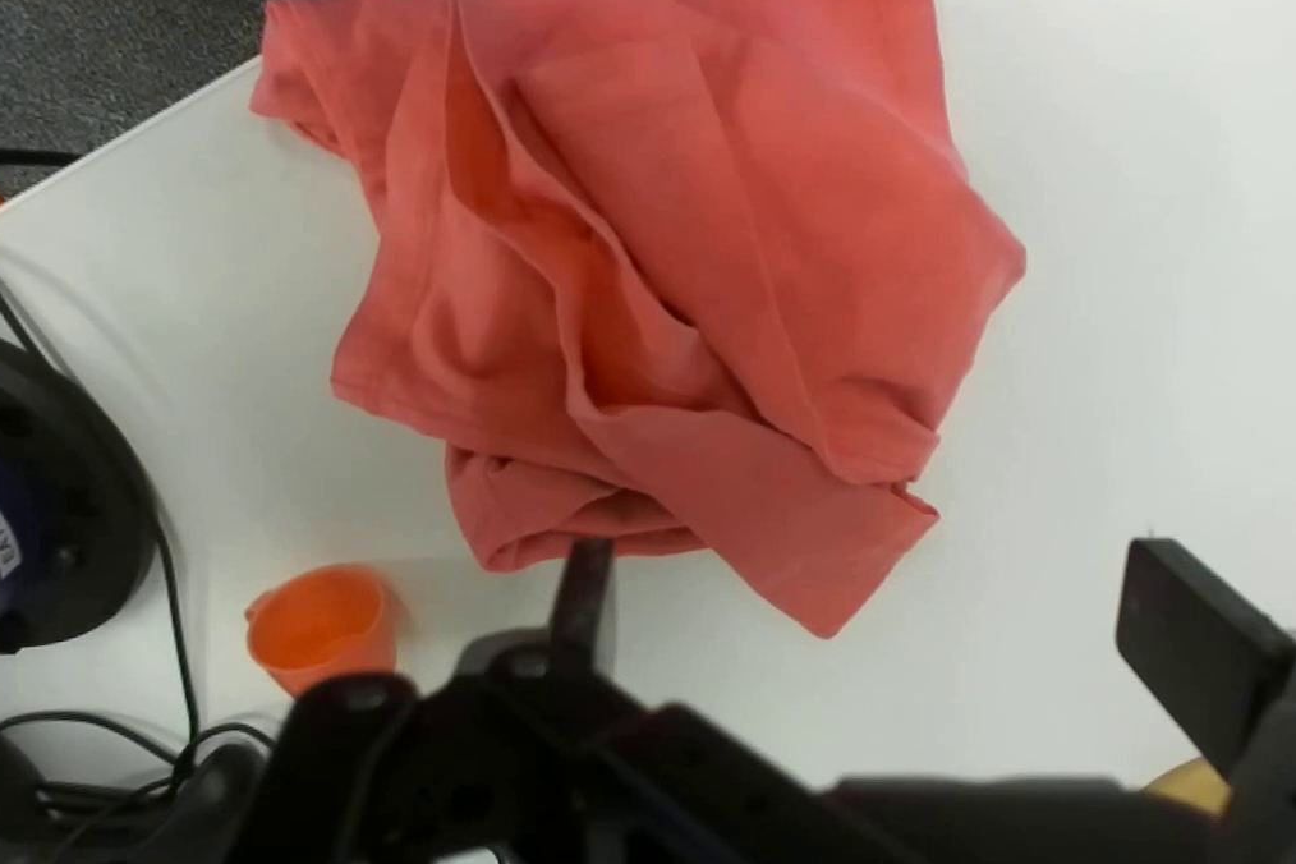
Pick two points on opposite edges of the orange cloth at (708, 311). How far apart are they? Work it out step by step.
Physical size ≈ 19.0 cm
Endpoints: (358, 311), (989, 311)
Size in pixels = 989 - 358 = 631 px
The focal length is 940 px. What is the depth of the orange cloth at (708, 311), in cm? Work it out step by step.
Depth = focal length * physical size / size in pixels = 940 * 19.0 / 631 = 28.3 cm
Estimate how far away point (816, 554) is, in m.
0.315
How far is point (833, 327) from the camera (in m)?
0.274
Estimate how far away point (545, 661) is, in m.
0.116
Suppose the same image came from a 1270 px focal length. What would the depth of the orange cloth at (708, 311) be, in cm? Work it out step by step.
Depth = focal length * physical size / size in pixels = 1270 * 19.0 / 631 = 38.2 cm
